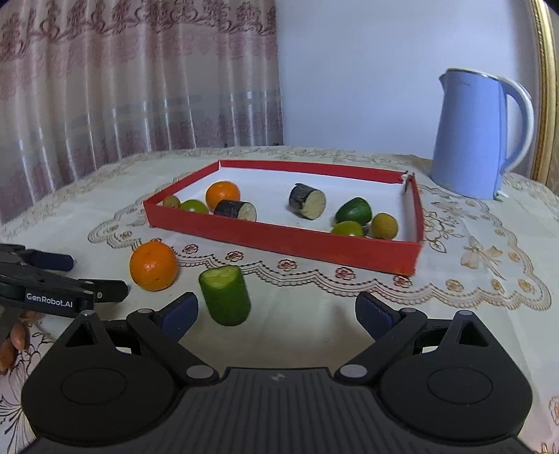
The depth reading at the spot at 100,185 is 496 mm.
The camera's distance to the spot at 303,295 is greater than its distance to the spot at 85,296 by 70 mm.
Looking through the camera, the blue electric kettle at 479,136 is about 315 mm away.
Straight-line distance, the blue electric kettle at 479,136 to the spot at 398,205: 215 mm.
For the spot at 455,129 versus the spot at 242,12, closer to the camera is the spot at 455,129.
